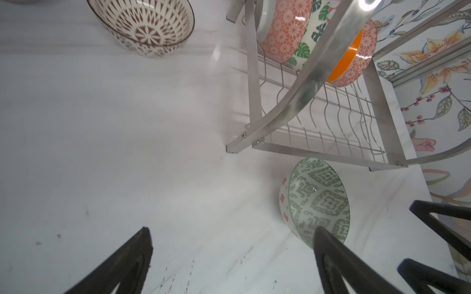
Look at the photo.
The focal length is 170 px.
### How far past the fingertips, in the pointing direction, is the dish rack at x=295, y=94 in mm?
73 mm

### Find the gripper displacement, left-right and up-down in the camera view, that aligns it with the dish rack at x=295, y=94. Use mm.
Right by 51 mm and up by 60 mm

### Align with the pink bowl at x=292, y=14: left or right?
Right

### Lateral offset direction of the diamond-patterned bowl at x=313, y=194 relative to the TCP: left or right?
Right

### Going by the picture from the wrist, should the gripper shift up or shift down to point at the pink bowl at x=292, y=14?
Up

